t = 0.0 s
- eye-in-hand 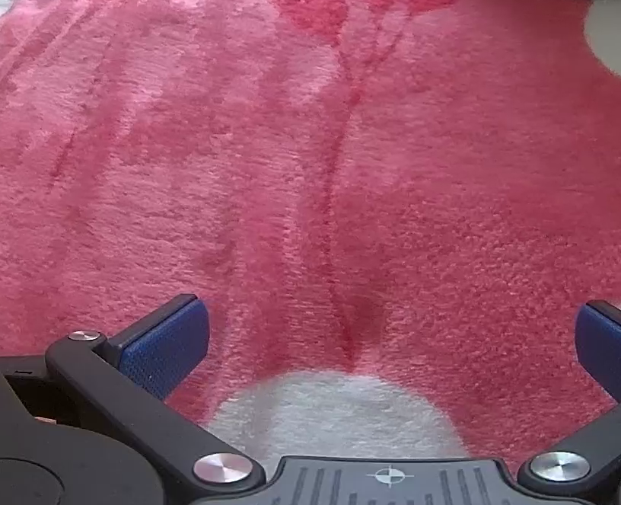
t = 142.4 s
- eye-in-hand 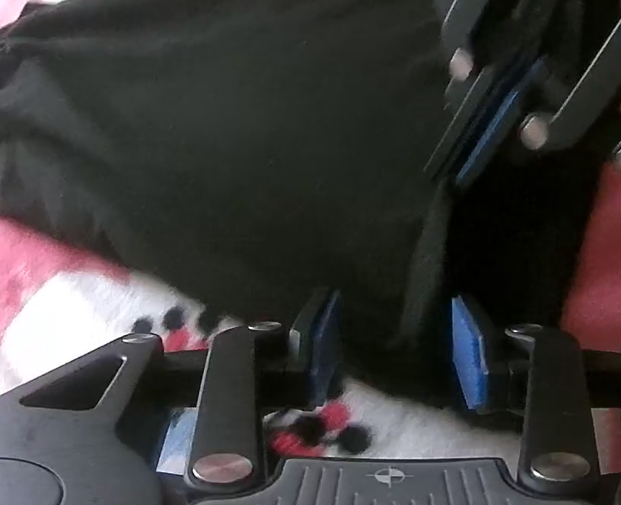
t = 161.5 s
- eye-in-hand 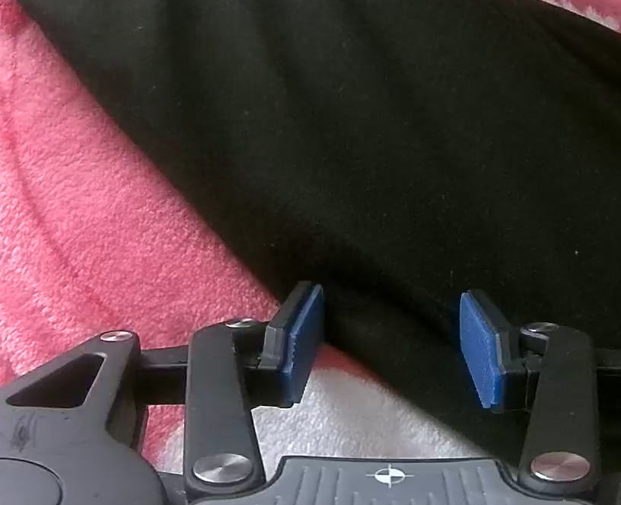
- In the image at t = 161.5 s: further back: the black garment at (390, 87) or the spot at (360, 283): black garment at (390, 87)
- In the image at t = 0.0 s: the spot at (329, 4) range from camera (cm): 28
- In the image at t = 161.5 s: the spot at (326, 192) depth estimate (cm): 17
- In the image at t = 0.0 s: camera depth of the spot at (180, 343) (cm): 13
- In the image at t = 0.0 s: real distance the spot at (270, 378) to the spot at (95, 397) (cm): 9
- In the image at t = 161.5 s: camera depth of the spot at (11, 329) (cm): 14
